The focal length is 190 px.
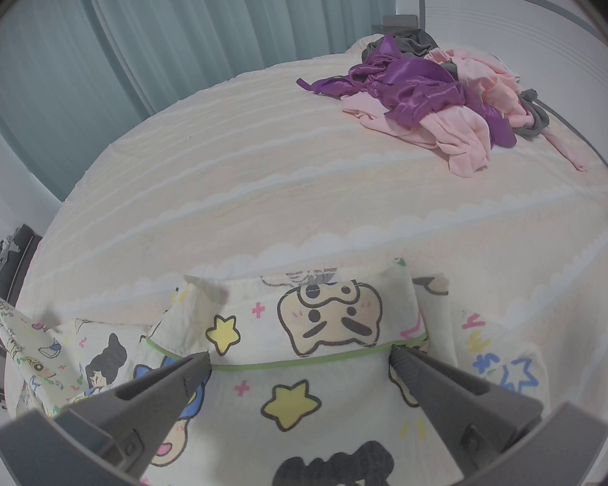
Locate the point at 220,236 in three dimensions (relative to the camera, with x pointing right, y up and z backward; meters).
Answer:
(-0.062, 0.005, -0.134)

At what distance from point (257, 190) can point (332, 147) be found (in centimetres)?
8.8

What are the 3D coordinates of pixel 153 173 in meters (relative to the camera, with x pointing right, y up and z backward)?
(-0.230, 0.112, -0.239)

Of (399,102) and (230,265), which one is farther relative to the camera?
(399,102)

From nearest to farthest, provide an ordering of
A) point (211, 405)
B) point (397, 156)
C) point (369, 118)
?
1. point (211, 405)
2. point (397, 156)
3. point (369, 118)

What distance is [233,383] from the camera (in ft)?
0.237

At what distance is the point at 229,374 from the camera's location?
75mm

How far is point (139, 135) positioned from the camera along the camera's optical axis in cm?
50.4

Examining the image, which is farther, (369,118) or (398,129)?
(369,118)

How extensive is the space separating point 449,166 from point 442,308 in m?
0.149

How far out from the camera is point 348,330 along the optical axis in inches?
3.06

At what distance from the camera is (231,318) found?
9.2 centimetres

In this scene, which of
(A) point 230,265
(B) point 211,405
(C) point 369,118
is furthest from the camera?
(C) point 369,118

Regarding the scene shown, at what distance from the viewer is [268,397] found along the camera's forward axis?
70mm

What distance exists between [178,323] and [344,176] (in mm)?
153

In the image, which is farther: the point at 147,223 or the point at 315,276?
the point at 147,223

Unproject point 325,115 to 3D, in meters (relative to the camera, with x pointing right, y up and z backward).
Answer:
(0.030, 0.170, -0.231)

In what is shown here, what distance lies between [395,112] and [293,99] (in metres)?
0.216

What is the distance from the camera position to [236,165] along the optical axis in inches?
7.47

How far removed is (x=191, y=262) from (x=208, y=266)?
1.7 centimetres

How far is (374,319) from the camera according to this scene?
3.02 inches

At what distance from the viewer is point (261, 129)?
0.236 meters

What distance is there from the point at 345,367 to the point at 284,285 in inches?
2.05
